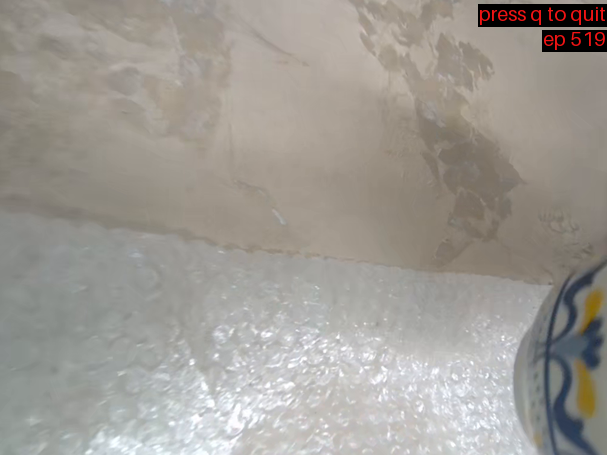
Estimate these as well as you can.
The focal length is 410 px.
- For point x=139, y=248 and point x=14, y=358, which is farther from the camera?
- point x=139, y=248
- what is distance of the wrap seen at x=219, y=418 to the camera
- 17.2 cm
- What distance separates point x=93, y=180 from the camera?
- 17.5 cm
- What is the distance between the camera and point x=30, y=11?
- 18.1 cm
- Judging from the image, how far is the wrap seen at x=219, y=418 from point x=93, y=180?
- 10.5 cm
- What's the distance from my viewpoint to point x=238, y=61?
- 21.5 cm
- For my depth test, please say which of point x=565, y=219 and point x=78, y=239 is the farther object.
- point x=565, y=219
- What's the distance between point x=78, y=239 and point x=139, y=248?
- 2.1 cm
